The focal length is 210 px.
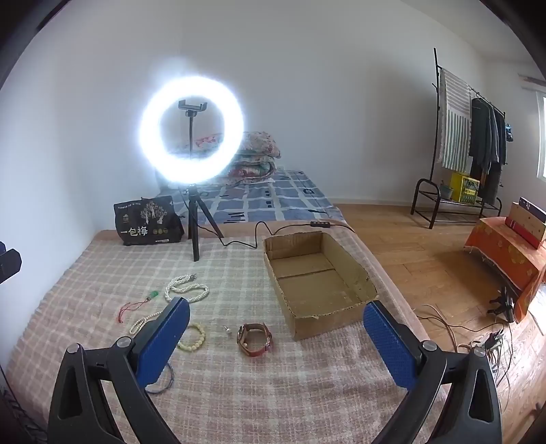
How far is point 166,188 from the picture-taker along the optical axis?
1225mm

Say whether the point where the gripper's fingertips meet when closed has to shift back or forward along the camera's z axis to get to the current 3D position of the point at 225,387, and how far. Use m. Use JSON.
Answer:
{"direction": "forward", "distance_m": 0.116}

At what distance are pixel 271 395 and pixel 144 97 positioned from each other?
1.405 meters

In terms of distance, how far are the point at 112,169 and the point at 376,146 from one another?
195.9 cm

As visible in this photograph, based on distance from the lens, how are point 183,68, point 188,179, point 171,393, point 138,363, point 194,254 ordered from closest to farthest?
point 138,363, point 171,393, point 188,179, point 194,254, point 183,68

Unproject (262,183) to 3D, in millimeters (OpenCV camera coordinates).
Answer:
(-74, -333, 1279)

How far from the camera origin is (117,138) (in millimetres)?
694

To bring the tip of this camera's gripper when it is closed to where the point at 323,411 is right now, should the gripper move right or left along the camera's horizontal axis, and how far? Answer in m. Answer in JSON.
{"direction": "right", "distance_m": 0.066}

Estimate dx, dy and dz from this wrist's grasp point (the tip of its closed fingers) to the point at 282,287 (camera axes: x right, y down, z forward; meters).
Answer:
(0.016, 0.070, 0.311)

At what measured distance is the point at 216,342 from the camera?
0.319 metres

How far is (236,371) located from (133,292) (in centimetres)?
31.7

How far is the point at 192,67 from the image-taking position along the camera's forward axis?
1.214m

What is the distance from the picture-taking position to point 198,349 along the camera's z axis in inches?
11.90

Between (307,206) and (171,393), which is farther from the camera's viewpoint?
(307,206)

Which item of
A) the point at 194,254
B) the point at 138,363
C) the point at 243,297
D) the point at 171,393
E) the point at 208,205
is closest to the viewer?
the point at 138,363

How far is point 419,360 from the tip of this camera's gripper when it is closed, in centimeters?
9.3

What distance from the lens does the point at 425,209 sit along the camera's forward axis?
5.858 ft

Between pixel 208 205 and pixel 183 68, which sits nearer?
pixel 208 205

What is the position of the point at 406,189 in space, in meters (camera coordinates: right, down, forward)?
(1.360, -0.492, 1.819)

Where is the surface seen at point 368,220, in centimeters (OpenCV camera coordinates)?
(75.8, -13.8, 157.3)

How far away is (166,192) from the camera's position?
1.186 meters

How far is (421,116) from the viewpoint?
4.714 ft

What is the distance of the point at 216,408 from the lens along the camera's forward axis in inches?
8.35

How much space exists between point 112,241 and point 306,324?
0.729 metres

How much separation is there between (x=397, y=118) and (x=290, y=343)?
6.732 ft

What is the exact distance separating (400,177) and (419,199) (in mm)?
330
